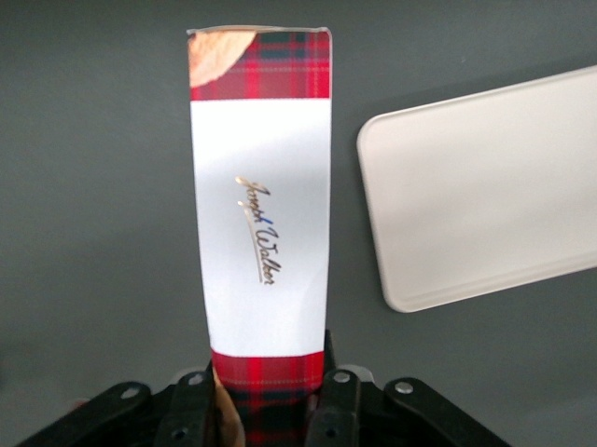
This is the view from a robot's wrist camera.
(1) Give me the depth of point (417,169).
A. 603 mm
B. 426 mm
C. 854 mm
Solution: B. 426 mm
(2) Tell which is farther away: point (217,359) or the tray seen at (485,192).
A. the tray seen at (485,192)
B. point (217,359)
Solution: A. the tray seen at (485,192)
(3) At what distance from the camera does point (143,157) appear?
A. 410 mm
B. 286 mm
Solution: A. 410 mm
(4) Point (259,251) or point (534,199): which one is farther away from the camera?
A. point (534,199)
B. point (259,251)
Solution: A. point (534,199)
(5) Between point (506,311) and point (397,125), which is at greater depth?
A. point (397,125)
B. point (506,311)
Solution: B. point (506,311)
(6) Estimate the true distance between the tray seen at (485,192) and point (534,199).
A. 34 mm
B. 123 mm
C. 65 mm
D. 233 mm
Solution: C. 65 mm
